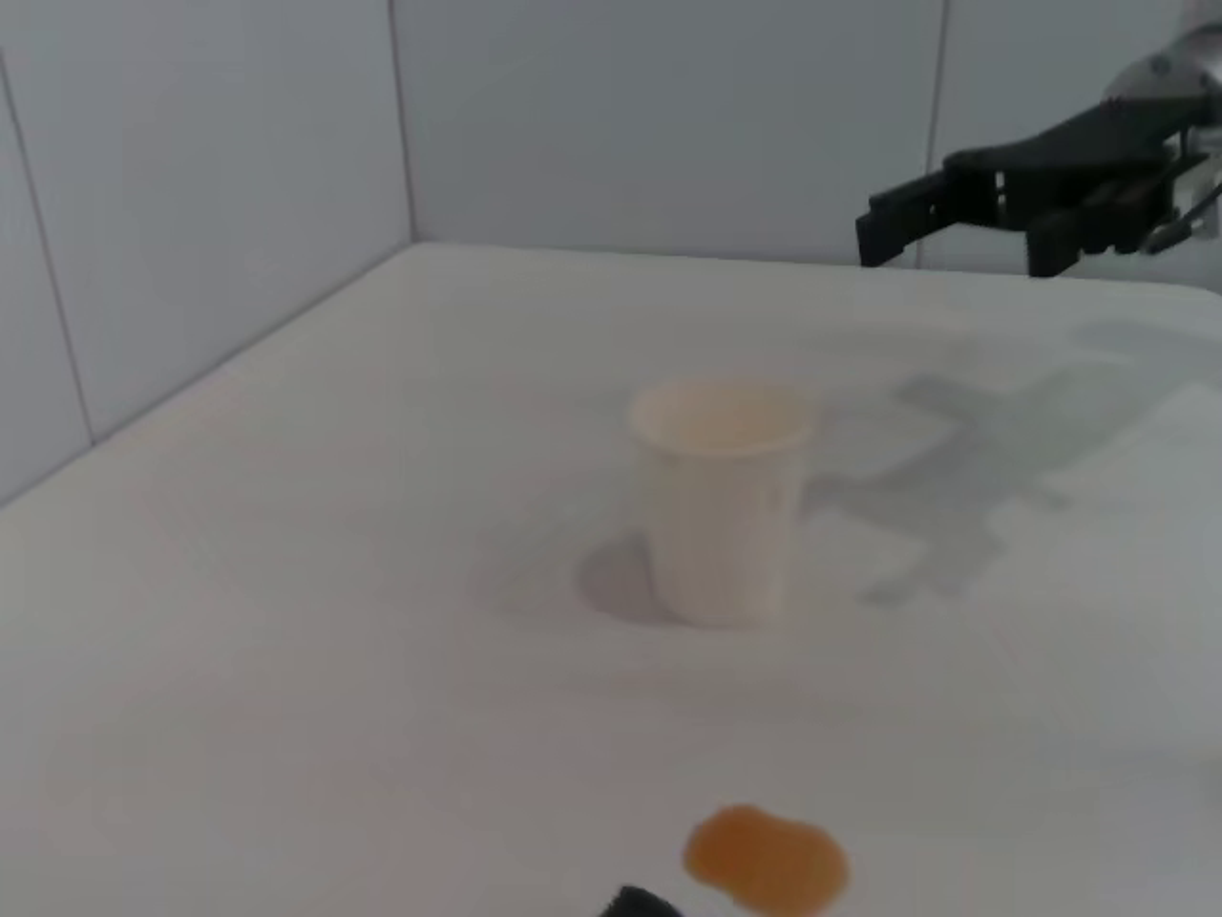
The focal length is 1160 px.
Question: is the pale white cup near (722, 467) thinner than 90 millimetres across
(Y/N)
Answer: Y

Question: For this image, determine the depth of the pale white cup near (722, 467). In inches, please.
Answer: Around 16.0 inches.

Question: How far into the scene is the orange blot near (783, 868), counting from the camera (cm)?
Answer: The camera is 34.3 centimetres from the orange blot near (783, 868).

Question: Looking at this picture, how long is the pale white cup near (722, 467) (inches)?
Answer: It comes to about 3.8 inches.

